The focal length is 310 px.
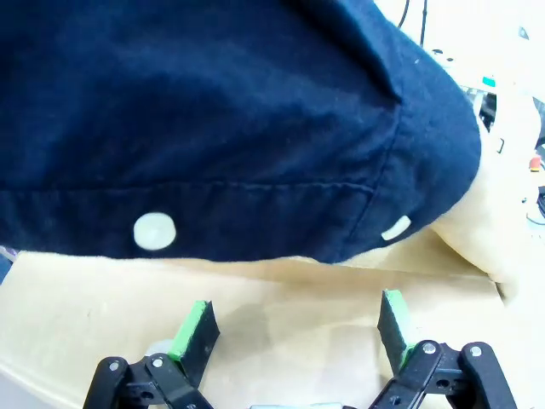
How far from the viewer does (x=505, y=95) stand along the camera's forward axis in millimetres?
475

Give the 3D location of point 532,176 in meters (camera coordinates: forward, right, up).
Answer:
(0.536, 0.589, 0.100)

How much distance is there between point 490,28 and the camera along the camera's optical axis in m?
2.222

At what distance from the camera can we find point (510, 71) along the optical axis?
17.39 inches

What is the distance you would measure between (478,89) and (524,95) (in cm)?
123.3

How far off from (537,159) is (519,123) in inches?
10.24

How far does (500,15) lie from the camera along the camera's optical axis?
6.877ft

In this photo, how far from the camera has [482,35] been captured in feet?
7.516

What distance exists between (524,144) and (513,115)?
0.066 m

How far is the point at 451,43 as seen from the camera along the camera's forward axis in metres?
2.406

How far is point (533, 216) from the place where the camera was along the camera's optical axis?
0.548 metres

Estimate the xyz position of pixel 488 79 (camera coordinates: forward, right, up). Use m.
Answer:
(1.439, 1.286, 0.860)

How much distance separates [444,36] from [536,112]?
107.64 inches

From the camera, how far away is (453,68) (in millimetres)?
1565

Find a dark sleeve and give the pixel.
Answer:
(214,128)
